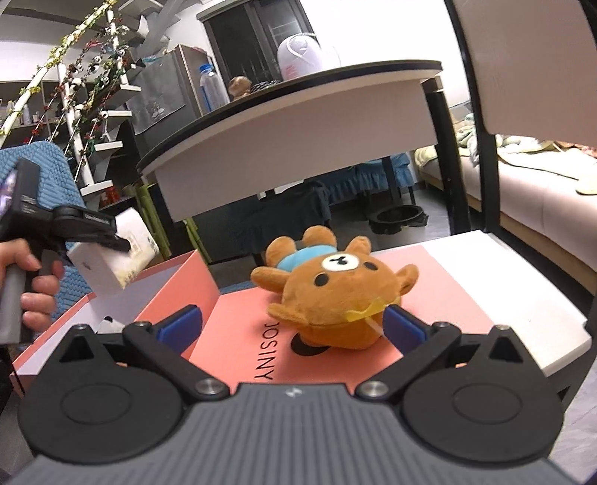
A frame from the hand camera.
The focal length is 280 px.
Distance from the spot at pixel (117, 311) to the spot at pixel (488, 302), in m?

Somewhere around 0.660 meters.

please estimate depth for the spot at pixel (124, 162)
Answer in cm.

Roughly 210.8 centimeters.

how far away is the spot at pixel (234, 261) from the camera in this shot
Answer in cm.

The spot at pixel (234, 261) sits about 200.5 centimeters away.

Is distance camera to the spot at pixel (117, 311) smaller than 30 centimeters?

No

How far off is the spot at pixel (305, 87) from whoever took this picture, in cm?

It's 43.2 centimeters away.

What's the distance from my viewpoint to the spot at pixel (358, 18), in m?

It's roughly 1.741 meters from the lens.

